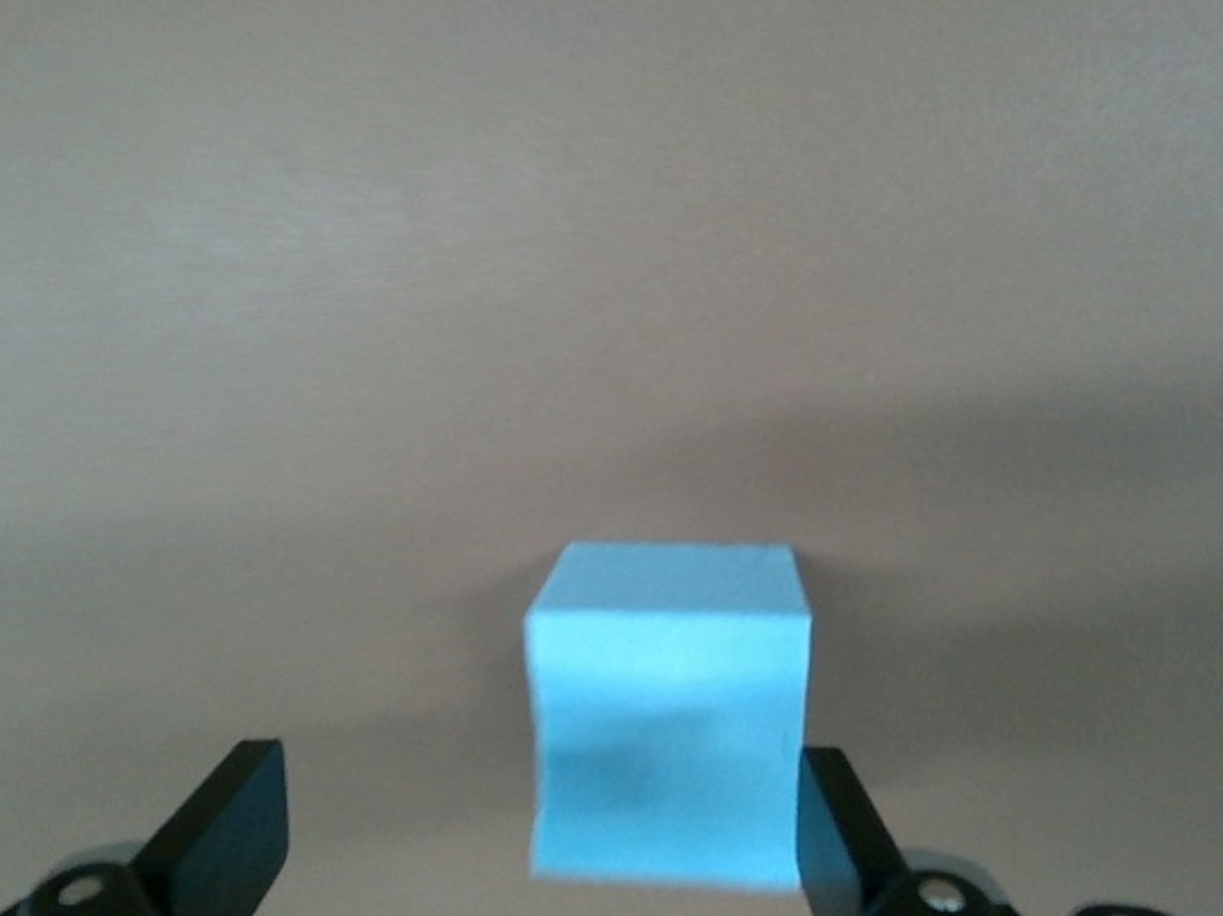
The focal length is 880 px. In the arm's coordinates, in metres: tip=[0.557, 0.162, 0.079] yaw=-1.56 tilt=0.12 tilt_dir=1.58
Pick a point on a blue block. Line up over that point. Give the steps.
Blue block: pixel (669, 710)
Where the gripper would land: (571, 710)
Gap right in the picture ≈ 0.022 m
Gap up in the picture ≈ 0.002 m
Picture right, in the arm's axes = (cos(yaw), sin(yaw)) = (cos(-1.56), sin(-1.56)) = (0.011, -1.000)
Picture up, in the arm's axes = (-sin(yaw), cos(yaw)) = (1.000, 0.011)
Move = gap right · picture right + gap up · picture up = 0.022 · (0.011, -1.000) + 0.002 · (1.000, 0.011) = (0.002, -0.022) m
Goal = tip + move = (0.557, 0.162) + (0.002, -0.022) = (0.559, 0.140) m
Distance to move = √(0.002² + (-0.022)²) = 0.022 m
Lined up before moving (within 0.02 m)? 0.022 ≥ 0.02, so no
